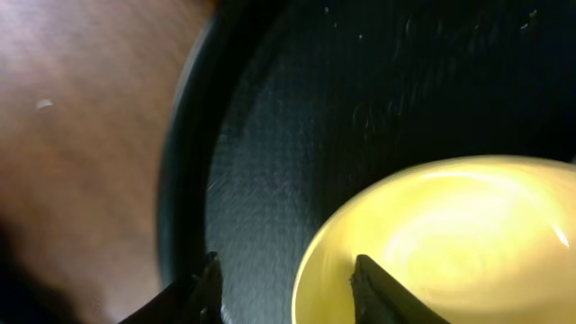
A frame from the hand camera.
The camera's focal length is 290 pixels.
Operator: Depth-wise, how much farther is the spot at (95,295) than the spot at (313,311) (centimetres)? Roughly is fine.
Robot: approximately 4 cm
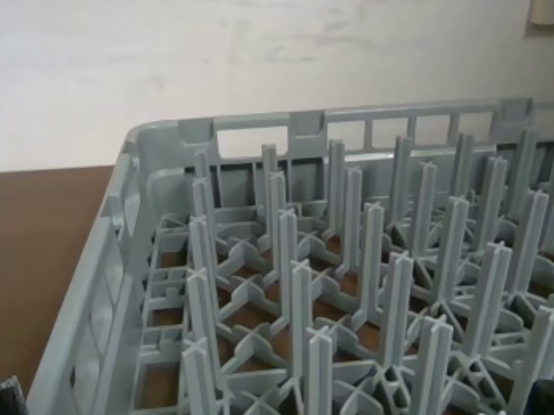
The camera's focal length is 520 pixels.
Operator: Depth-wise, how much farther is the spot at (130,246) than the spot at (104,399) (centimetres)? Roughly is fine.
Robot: approximately 10 cm
